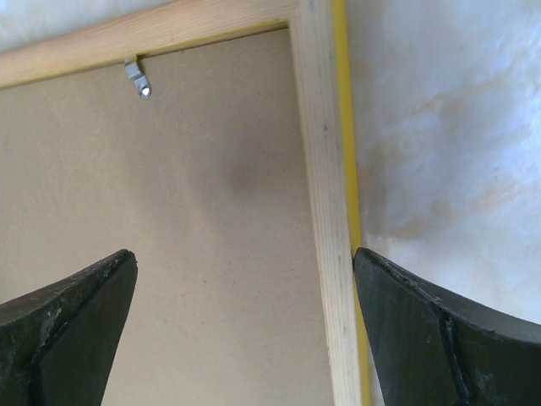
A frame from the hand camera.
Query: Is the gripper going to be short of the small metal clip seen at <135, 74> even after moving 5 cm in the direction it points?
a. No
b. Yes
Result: b
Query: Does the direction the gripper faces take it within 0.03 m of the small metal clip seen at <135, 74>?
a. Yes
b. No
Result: b
